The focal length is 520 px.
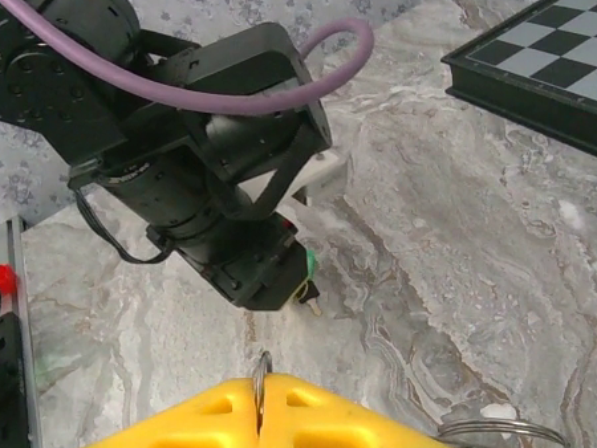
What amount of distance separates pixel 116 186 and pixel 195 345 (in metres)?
0.215

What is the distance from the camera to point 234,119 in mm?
243

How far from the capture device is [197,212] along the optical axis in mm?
291

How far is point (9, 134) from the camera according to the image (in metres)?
0.640

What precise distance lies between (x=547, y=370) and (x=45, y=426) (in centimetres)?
38.1

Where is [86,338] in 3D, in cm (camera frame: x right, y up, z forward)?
(-20.1, -10.9, 47.9)

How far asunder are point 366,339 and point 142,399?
0.184 metres

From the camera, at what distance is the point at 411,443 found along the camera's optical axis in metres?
0.070

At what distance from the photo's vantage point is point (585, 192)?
16.95 inches

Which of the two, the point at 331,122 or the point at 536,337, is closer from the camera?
the point at 536,337

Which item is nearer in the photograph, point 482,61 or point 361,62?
point 361,62

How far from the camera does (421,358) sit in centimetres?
36.8

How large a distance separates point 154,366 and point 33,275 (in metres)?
0.245

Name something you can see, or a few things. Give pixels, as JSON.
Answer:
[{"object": "keyring", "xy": [262, 365]}]

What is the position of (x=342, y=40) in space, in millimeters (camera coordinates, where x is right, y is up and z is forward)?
(68, 286, 805)

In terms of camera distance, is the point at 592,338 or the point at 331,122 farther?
the point at 331,122

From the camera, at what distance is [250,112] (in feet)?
0.716

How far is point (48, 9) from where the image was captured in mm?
213
